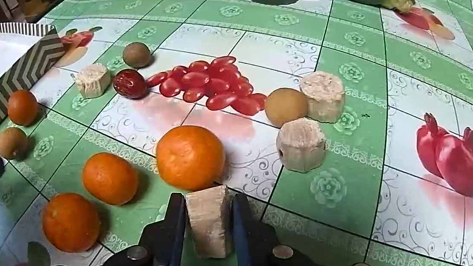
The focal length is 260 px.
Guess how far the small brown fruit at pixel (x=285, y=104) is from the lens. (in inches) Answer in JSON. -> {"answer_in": 5.5}
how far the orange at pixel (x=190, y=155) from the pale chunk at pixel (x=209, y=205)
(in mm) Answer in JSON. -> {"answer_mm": 24}
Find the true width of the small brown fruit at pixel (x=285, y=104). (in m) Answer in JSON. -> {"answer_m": 0.025}
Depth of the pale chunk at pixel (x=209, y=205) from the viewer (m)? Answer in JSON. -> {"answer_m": 0.107}
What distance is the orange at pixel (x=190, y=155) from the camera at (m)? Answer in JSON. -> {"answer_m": 0.118}
